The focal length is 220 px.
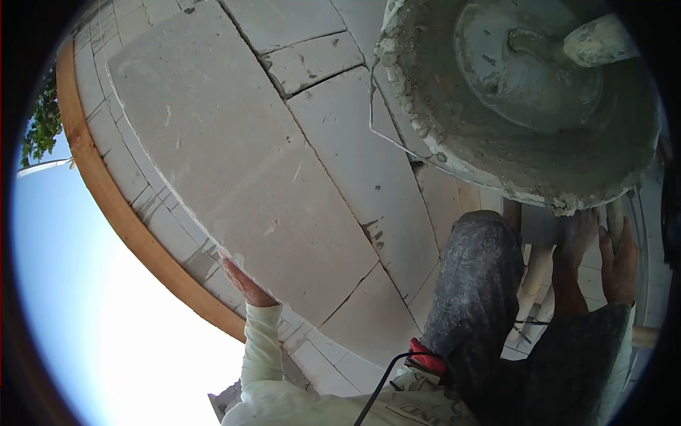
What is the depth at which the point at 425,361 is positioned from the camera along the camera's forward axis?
0.33m

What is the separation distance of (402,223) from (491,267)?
28.1cm

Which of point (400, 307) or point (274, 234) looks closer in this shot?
point (274, 234)

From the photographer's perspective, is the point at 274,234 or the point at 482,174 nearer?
the point at 482,174

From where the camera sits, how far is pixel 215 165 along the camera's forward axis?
23.5 centimetres

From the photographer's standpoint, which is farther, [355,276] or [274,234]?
[355,276]

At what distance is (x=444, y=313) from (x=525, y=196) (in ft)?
0.71

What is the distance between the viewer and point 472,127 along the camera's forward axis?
0.612ft

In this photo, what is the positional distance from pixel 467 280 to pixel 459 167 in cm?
15.1

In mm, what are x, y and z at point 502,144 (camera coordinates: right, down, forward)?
(160, -71, 175)

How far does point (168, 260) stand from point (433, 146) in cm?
124.2

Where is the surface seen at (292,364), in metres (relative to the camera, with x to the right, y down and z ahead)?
(-0.375, 1.023, 1.179)

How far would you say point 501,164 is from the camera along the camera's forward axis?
165mm

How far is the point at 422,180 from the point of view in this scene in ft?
1.70

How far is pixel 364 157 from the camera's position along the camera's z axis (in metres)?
0.39

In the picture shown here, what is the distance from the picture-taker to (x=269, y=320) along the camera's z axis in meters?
0.32

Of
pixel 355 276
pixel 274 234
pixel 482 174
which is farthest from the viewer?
pixel 355 276

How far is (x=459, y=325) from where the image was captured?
23.4 centimetres

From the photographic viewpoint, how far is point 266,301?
1.053 ft

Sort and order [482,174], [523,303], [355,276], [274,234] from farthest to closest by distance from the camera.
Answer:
[523,303] > [355,276] > [274,234] > [482,174]

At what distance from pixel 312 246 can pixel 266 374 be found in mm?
266

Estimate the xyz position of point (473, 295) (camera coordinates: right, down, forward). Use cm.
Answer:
(16.0, 10.5, 22.9)

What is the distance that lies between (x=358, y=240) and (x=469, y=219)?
20.7 centimetres
